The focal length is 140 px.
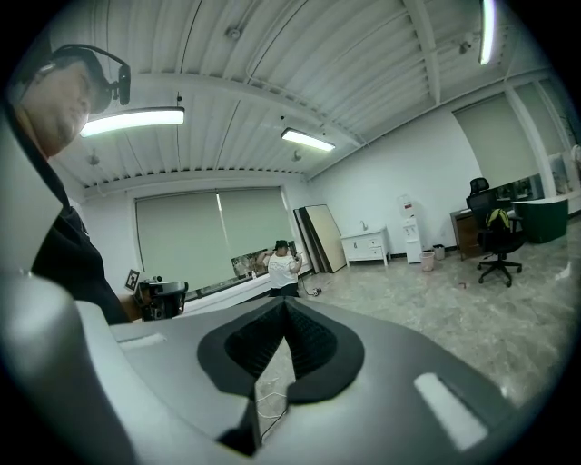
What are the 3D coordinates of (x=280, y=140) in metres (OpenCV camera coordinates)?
(-0.116, -1.697, 2.326)

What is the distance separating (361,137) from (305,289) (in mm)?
3574

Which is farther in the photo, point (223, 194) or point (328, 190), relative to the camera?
point (328, 190)

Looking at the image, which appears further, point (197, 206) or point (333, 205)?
point (333, 205)

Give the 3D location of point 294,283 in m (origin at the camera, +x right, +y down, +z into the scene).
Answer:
(0.125, 0.913, 2.217)

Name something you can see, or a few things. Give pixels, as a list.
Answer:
- water dispenser (405, 227)

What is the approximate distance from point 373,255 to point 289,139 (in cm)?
283.9

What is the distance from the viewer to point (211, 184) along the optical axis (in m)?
2.720

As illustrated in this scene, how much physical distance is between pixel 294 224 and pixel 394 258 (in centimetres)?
268.2

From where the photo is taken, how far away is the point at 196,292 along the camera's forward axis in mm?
2327

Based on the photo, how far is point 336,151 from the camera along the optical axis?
3.159 metres

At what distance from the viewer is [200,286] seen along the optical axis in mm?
2374

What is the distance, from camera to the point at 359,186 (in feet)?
10.267

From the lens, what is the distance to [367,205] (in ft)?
10.093

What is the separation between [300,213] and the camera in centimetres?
371.7

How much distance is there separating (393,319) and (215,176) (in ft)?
12.266

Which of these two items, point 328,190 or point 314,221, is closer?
point 314,221

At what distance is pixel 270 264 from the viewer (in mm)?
2271
